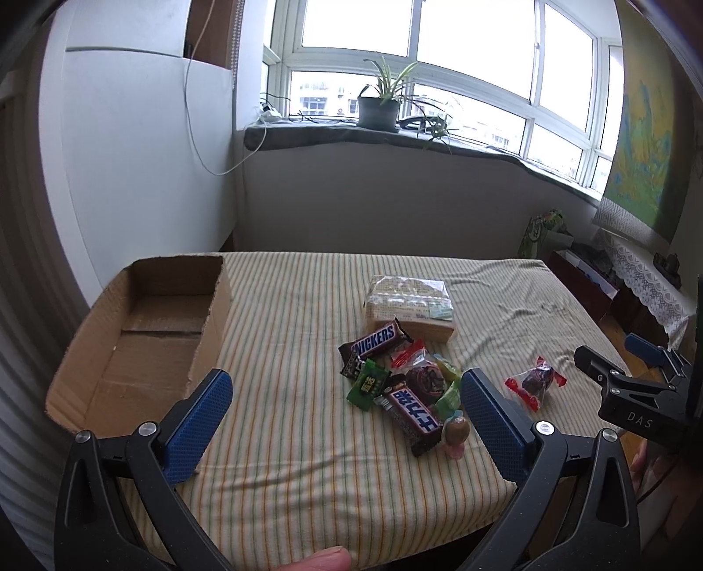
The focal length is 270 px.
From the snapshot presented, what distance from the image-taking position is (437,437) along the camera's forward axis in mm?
202

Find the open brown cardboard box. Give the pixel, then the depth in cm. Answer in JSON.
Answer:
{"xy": [145, 333], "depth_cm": 27.3}

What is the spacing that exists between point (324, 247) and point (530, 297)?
25.83 inches

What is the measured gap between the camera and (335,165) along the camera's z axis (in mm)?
738

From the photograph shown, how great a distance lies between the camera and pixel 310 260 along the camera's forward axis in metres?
0.434

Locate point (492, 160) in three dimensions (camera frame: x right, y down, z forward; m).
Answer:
(0.490, -0.442, 0.731)

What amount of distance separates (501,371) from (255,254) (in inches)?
16.12

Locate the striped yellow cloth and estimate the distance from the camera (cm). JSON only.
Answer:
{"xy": [307, 465], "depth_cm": 19.0}

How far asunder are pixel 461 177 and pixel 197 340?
0.851 m

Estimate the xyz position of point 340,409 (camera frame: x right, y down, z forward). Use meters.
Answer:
(-0.005, 0.110, 0.238)

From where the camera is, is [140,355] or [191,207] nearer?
[140,355]

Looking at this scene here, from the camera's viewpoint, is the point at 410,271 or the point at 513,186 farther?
the point at 513,186

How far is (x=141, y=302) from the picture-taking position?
0.312 meters

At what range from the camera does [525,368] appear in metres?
0.284

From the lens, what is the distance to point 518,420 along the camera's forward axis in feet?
0.217

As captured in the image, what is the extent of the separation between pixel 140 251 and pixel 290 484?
39.3cm

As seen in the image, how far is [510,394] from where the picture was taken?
25.5 cm

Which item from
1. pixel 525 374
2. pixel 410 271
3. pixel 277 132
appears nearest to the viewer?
pixel 525 374

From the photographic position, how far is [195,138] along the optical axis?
451mm
